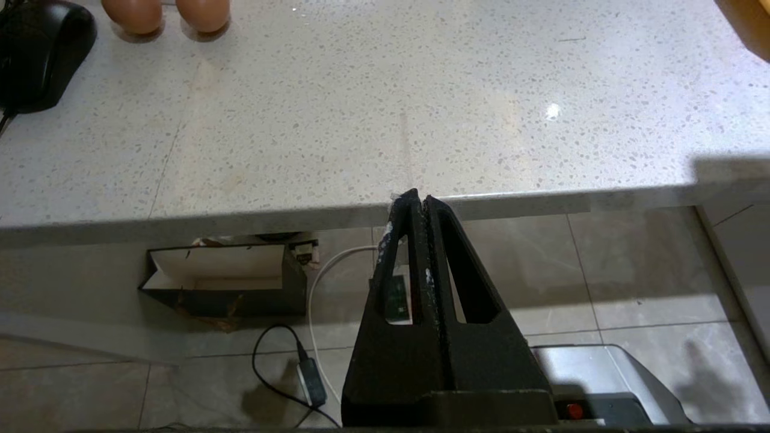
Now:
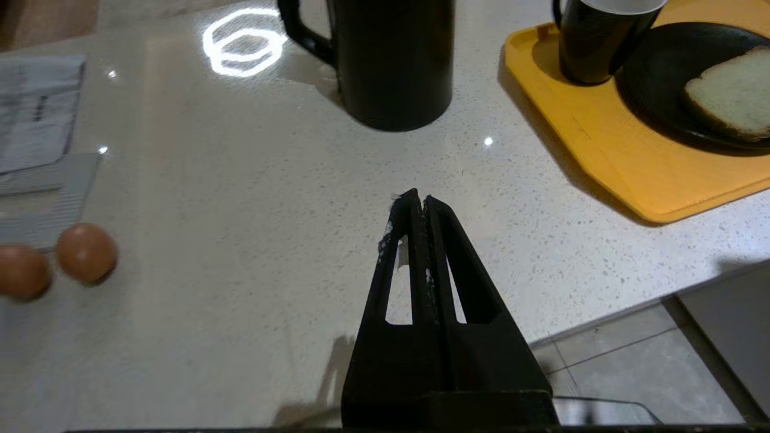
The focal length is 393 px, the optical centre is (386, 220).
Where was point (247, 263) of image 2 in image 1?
[366, 51]
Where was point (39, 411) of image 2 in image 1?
[142, 134]
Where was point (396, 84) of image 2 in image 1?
out of view
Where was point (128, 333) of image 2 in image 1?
[235, 87]
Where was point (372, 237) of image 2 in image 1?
[504, 55]
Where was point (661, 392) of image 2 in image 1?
[690, 377]
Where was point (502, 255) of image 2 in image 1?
[649, 99]
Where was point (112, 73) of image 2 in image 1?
out of view
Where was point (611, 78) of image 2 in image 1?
out of view
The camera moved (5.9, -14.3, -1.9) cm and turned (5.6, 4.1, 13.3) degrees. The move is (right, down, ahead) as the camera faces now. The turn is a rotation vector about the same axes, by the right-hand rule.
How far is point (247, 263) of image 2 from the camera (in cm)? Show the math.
Match in image 1: (366, 51)
Lens distortion: small
Without the rotation = (366, 51) rotated by (-5.6, -4.1, -13.3) degrees = (306, 105)
Shift in y = 105 - 263 = -158 px
Pixels from centre = 105 - 220 = -115 px
Depth = (focal length * move down - pixels from centre * move ahead) / shift = (393 * (-14.3) - (-115) * (-1.9)) / (-158) = (-5619.9 - 218.5) / (-158) = -5838.4 / (-158) = 37.0 cm
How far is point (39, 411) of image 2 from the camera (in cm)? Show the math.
Match in image 1: (142, 134)
Lens distortion: small
Without the rotation = (142, 134) rotated by (-5.6, -4.1, -13.3) degrees = (94, 234)
Shift in y = 234 - 411 = -177 px
Pixels from centre = 234 - 220 = 14 px
Depth = (focal length * move down - pixels from centre * move ahead) / shift = (393 * (-14.3) - 14 * (-1.9)) / (-177) = (-5619.9 - (-26.6)) / (-177) = -5593.3 / (-177) = 31.6 cm
